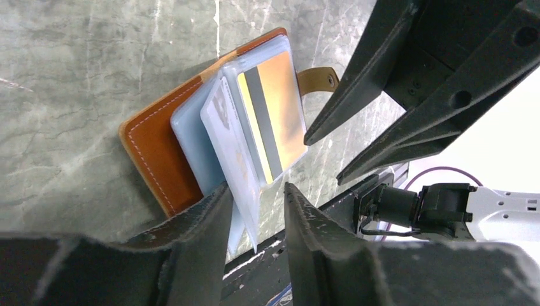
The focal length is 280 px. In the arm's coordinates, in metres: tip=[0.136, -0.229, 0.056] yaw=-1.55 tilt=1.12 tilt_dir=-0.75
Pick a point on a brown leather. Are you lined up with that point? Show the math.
Brown leather: at (145, 131)
Going straight down, the gripper lands at: (245, 184)
Offset right in the picture ≈ -0.048 m
Offset up in the picture ≈ 0.033 m
Picture right, in the arm's axes = (cos(yaw), sin(yaw)) = (cos(-1.55), sin(-1.55)) = (0.021, -1.000)
Picture up, in the arm's axes = (-sin(yaw), cos(yaw)) = (1.000, 0.021)
Move = offset right × picture right + offset up × picture up = -0.048 × (0.021, -1.000) + 0.033 × (1.000, 0.021) = (0.032, 0.049) m
Goal = tip + move = (0.136, -0.229) + (0.032, 0.049) = (0.168, -0.180) m
Distance to move = √(0.032² + 0.049²) = 0.059 m
Lined up (within 0.02 m)? 0.059 ≥ 0.02, so no
